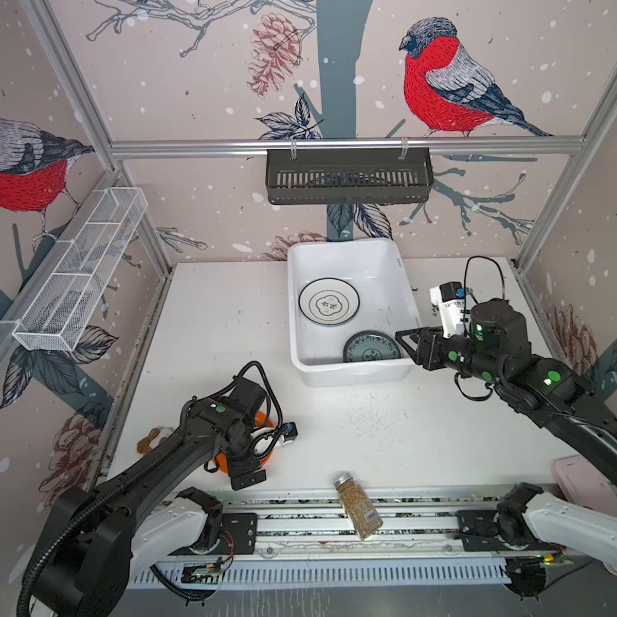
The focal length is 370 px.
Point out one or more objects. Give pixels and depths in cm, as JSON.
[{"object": "white plate green rim", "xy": [324, 301], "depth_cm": 111.1}, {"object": "glass spice jar", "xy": [366, 520], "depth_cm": 72.3}]
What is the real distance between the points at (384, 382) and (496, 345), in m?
0.45
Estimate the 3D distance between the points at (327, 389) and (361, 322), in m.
0.24
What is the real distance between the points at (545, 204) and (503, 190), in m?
0.14
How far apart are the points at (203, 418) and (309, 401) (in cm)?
37.9
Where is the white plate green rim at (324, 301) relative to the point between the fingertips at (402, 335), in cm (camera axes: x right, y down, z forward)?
-14.9, -6.0, 40.0
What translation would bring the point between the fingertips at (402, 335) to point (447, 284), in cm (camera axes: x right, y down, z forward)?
5.5, -9.4, -8.9
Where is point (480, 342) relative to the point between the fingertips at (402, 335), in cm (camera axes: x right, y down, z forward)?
7.5, -0.8, -17.4
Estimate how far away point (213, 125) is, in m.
0.92
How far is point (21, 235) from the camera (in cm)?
70.9
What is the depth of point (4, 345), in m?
0.62
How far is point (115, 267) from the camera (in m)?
0.81
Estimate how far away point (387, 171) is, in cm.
96.0
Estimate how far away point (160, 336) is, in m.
1.08
